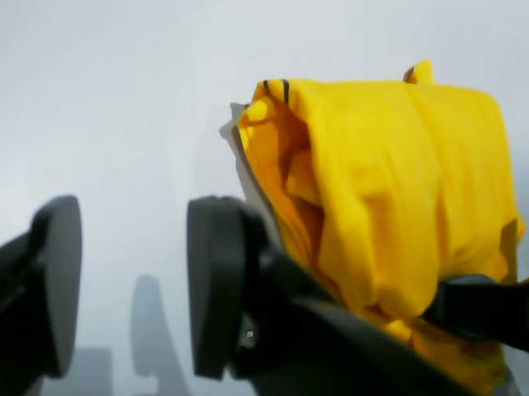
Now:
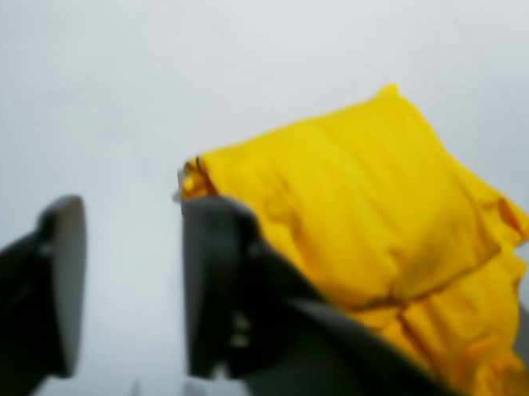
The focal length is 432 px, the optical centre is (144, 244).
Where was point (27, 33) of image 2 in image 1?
out of view
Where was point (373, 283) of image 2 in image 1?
hidden
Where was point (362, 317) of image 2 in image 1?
hidden
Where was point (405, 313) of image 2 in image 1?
hidden
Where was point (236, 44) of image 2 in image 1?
out of view
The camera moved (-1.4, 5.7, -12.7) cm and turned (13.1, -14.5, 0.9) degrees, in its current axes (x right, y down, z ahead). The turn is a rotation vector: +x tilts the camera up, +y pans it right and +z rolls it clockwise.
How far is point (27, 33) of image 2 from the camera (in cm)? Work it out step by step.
Match in image 1: out of view, so can't triangulate
Depth by eye: about 34.3 cm
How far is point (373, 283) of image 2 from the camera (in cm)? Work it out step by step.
Match in image 1: hidden, so can't triangulate
Depth by eye: about 29.4 cm
